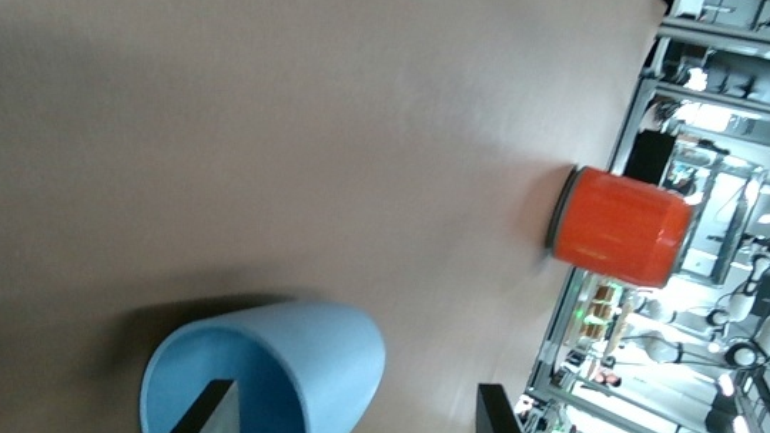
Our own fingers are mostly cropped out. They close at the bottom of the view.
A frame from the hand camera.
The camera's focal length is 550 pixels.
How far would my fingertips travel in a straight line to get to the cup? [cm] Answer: 5.4 centimeters
